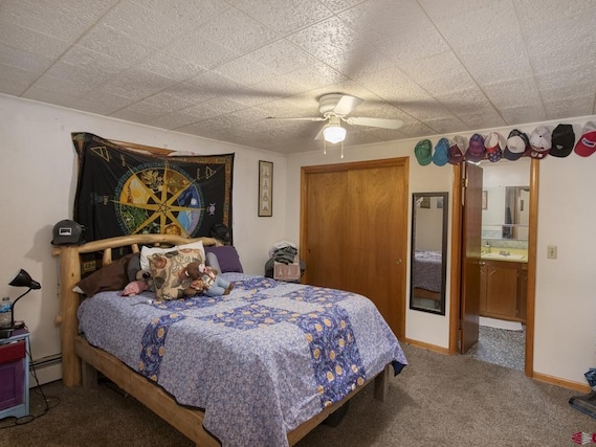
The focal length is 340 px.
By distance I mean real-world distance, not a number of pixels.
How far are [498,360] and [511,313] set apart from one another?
4.54ft

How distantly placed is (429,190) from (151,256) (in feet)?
9.20

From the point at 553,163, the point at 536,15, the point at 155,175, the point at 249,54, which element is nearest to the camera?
the point at 536,15

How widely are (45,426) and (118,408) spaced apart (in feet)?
1.39

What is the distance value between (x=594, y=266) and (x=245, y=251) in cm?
355

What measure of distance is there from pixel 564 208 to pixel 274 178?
3.30 metres

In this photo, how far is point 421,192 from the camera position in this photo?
366cm

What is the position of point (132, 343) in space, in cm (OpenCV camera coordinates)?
(-106, 77, 222)

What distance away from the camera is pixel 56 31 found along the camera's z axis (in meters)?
1.68

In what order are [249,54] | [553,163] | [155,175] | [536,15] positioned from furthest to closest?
[155,175] > [553,163] > [249,54] > [536,15]

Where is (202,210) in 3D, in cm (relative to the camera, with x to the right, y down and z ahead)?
(-106, -14, 382)

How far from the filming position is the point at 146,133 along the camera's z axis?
3.42m

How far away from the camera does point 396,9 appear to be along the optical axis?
139 cm

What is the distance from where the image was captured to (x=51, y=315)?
2890mm

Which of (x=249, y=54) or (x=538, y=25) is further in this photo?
(x=249, y=54)

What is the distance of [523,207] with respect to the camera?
4.80 m

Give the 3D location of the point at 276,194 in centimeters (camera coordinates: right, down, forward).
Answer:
(-31, -42, 486)

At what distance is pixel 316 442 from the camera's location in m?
2.13

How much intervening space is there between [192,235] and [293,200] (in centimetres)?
164

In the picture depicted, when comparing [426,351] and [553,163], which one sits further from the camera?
[426,351]

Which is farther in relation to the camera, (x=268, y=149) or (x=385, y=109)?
(x=268, y=149)

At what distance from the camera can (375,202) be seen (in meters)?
4.07

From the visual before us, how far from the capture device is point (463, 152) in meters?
3.37
